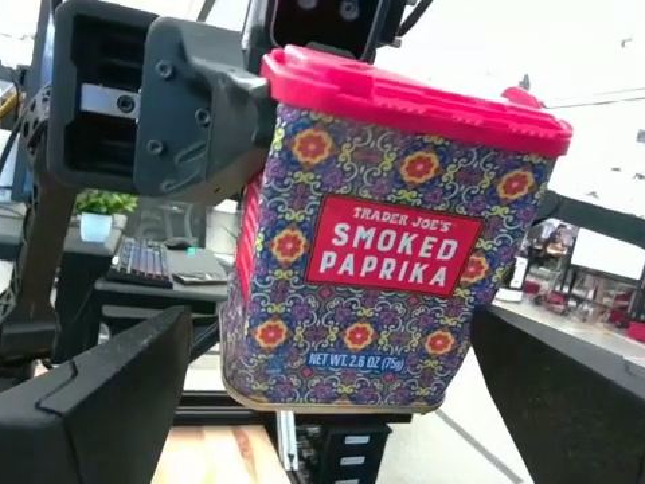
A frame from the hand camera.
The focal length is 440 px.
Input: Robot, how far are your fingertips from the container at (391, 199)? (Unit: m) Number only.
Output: 0.037
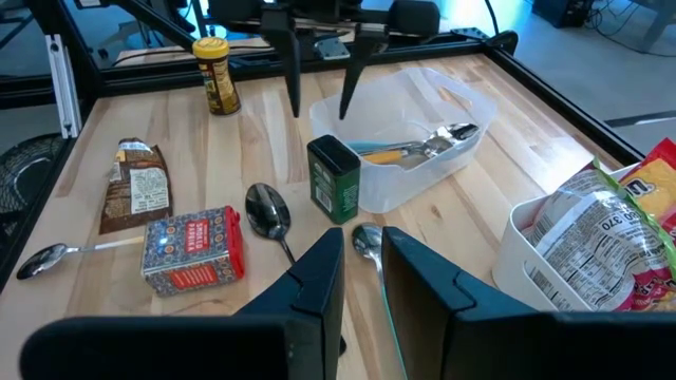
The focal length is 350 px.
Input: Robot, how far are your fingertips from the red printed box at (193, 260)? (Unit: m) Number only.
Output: 0.238
